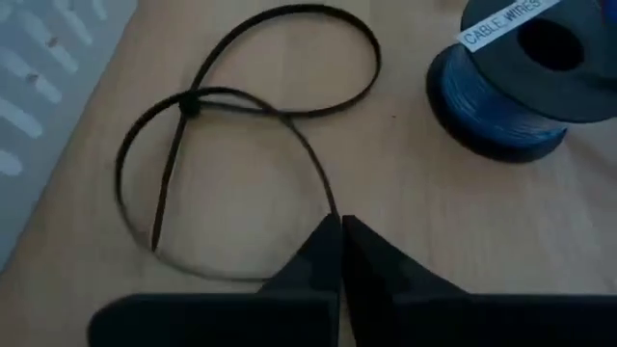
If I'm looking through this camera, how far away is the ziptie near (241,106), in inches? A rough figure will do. 5 in, roughly.
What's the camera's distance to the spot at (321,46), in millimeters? Close to 155 mm.
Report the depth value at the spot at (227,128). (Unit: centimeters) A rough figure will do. Roughly 13 cm.
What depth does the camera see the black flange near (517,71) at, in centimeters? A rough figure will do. Close to 12 cm.
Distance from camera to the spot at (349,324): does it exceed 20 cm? No.
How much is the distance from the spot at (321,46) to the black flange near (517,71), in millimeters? Close to 85 mm.
